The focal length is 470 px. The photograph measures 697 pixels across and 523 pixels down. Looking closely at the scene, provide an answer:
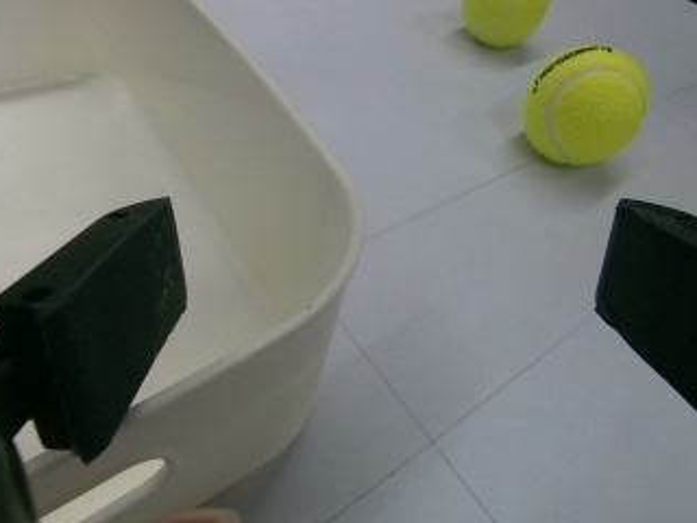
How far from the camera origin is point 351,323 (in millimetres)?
200

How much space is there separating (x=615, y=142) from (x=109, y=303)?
265 mm

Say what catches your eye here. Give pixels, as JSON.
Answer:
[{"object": "bin", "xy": [314, 284]}]

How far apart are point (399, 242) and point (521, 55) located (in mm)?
240

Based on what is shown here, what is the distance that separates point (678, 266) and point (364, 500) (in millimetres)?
124

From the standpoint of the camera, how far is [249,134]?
0.161 meters

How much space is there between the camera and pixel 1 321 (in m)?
0.063

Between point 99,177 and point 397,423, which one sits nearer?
point 397,423

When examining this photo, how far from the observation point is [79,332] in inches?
2.58

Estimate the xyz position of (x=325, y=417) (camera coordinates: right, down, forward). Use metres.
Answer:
(-0.008, 0.057, 0.174)

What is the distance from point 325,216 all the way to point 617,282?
7.2 centimetres

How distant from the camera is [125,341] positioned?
0.077 m

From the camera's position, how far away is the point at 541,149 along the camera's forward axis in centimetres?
27.5

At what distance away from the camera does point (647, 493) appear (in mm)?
168

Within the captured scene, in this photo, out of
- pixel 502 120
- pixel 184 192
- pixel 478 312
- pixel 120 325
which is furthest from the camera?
pixel 502 120

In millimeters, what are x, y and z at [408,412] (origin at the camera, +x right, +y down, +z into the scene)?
(23, 57, 178)

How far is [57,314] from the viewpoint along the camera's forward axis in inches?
2.45

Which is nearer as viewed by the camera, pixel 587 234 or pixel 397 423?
pixel 397 423
